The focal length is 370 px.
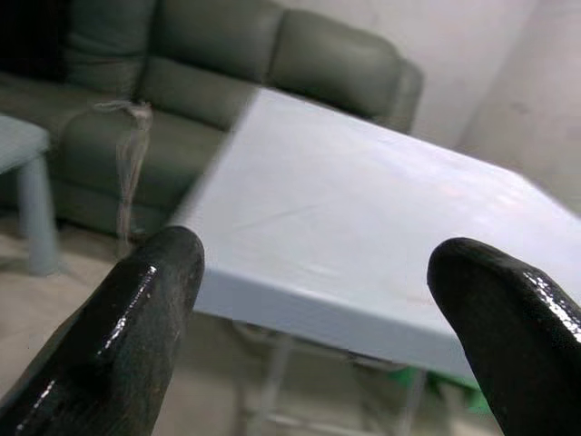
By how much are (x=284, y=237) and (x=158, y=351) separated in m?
0.26

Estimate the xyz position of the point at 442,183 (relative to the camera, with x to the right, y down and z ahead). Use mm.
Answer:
(283, -66, 706)

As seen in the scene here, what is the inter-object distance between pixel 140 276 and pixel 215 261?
0.657 ft

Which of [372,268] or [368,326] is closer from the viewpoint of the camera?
[368,326]

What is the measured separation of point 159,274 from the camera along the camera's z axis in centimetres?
7.2

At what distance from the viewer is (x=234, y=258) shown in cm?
27.7

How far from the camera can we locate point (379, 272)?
0.34 meters

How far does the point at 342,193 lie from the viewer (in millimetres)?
491

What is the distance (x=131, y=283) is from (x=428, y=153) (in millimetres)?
899

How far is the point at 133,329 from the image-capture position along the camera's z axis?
6.1 centimetres

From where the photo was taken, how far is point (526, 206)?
29.78 inches

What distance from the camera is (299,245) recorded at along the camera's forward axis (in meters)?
0.33

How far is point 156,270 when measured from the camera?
7.2 centimetres

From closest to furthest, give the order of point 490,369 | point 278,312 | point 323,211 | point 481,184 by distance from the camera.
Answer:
point 490,369
point 278,312
point 323,211
point 481,184

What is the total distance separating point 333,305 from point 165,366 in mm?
206

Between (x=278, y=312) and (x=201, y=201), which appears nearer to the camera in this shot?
(x=278, y=312)

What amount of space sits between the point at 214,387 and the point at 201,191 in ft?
2.50

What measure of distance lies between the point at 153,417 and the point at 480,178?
2.939 feet

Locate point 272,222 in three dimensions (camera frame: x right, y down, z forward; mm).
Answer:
(-22, 6, 353)

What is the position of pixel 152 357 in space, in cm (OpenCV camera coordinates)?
(-2.7, 2.6, 6.9)

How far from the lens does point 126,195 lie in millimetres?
1081

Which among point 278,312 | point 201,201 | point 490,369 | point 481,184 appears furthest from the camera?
point 481,184

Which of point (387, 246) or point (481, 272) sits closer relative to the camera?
point (481, 272)
